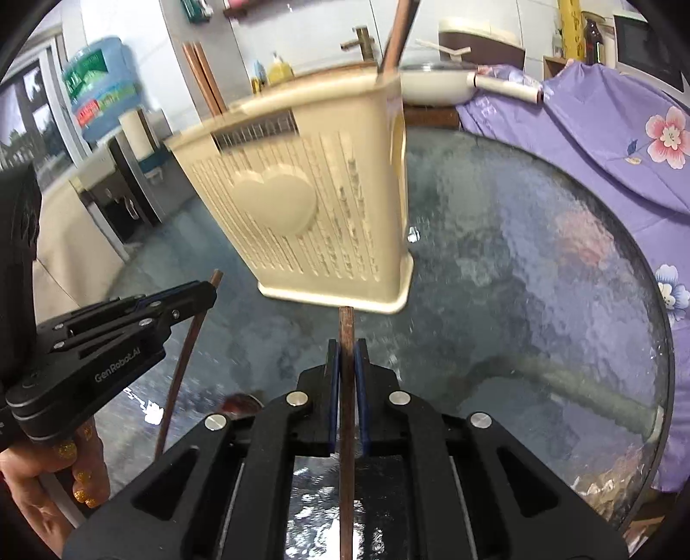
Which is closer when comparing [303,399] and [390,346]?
[303,399]

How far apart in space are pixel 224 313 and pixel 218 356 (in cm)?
4.8

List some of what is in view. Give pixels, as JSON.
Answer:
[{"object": "purple flowered cloth", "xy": [604, 129]}]

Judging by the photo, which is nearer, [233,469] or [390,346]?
[233,469]

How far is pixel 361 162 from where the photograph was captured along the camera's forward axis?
0.364 feet

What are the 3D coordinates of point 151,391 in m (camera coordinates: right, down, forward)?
(-0.189, 0.111, 0.190)

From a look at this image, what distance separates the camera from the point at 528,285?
0.19 metres

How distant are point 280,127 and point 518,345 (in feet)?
0.66

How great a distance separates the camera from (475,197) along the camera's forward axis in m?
0.28

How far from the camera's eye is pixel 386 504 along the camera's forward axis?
4.34 inches

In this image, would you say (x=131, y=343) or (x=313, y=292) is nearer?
(x=131, y=343)

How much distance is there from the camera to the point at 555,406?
0.12 meters

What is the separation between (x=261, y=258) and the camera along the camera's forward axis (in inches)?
7.93

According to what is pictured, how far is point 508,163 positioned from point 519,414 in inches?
14.18

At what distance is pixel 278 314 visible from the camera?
0.736ft

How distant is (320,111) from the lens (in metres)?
0.10

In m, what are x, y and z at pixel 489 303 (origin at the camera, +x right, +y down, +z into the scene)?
(0.114, 0.020, 0.186)

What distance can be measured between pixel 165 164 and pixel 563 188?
1.03m
